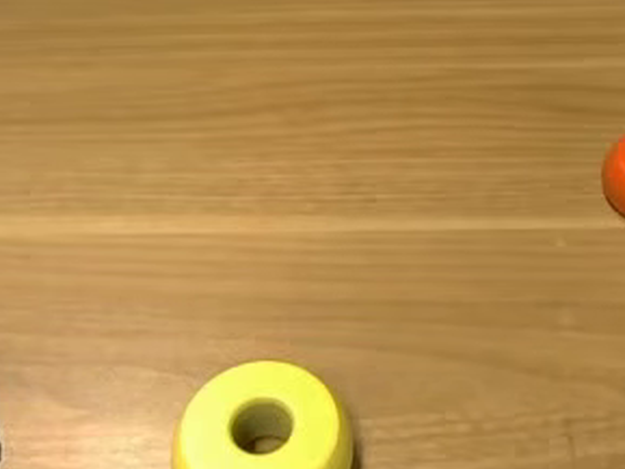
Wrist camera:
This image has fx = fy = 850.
Could you estimate how far the surface at (x=113, y=351) is from the camera? I need it in millimeters.
Answer: 283 mm, roughly.
Which sits closer to the camera, the surface at (x=14, y=221) or the surface at (x=533, y=46), in this frame?
Answer: The surface at (x=14, y=221) is in front.
How far does the surface at (x=556, y=7) lie from the point of view of this shot? I need it in millimeters.
Answer: The surface at (x=556, y=7) sits about 427 mm away.
What's the range from the camera to the surface at (x=580, y=411)? I need it in millimeters.
Answer: Roughly 259 mm.
Does the surface at (x=442, y=286) lie beyond 200 mm of the camera? (Y/N)
Answer: Y
